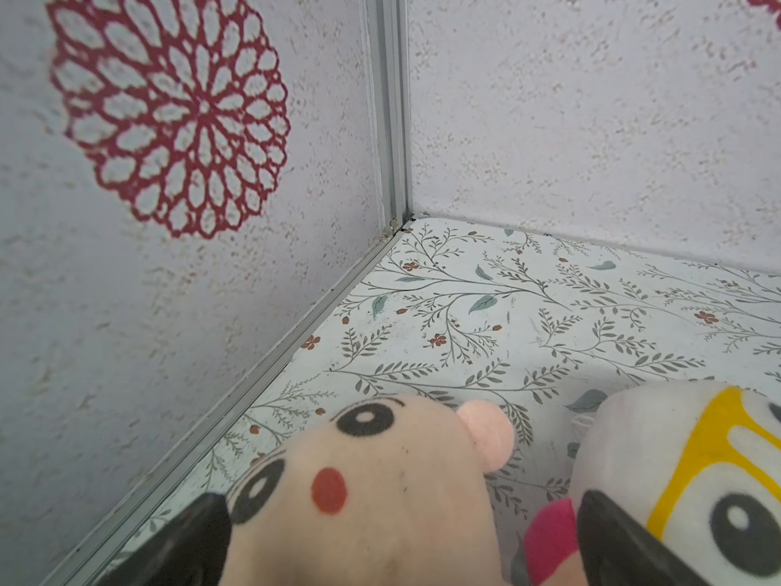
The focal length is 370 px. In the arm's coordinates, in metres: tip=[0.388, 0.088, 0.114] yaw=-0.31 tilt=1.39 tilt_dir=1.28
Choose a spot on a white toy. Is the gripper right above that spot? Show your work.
White toy: at (737, 518)
Where the gripper would land: (416, 543)
Offset right in the picture ≈ 0.099 m
Offset up in the picture ≈ 0.008 m
Picture right, in the arm's axes = (cos(yaw), sin(yaw)) = (cos(-0.31), sin(-0.31)) = (0.952, -0.305)
Picture up, in the arm's axes = (-sin(yaw), cos(yaw)) = (0.305, 0.952)
Move = offset right * picture right + offset up * picture up = 0.099 * (0.952, -0.305) + 0.008 * (0.305, 0.952) = (0.097, -0.023) m
New position = tip + move = (0.388, 0.088) + (0.097, -0.023) = (0.485, 0.065) m
Length of the move = sqrt(0.097^2 + (-0.023)^2) = 0.100 m
Lined up (within 0.02 m)? 0.100 >= 0.02, so no
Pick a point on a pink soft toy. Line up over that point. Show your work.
Pink soft toy: at (366, 558)
Where the gripper would land: (416, 543)
Offset right in the picture ≈ -0.014 m
Offset up in the picture ≈ -0.003 m
Picture right, in the arm's axes = (cos(yaw), sin(yaw)) = (cos(-0.31), sin(-0.31)) = (0.952, -0.305)
Picture up, in the arm's axes = (-sin(yaw), cos(yaw)) = (0.305, 0.952)
Move = offset right * picture right + offset up * picture up = -0.014 * (0.952, -0.305) + (-0.003) * (0.305, 0.952) = (-0.014, 0.001) m
New position = tip + move = (0.388, 0.088) + (-0.014, 0.001) = (0.374, 0.089) m
Length of the move = sqrt((-0.014)^2 + 0.001^2) = 0.014 m
Already lined up (within 0.02 m)? 0.014 < 0.02, so yes
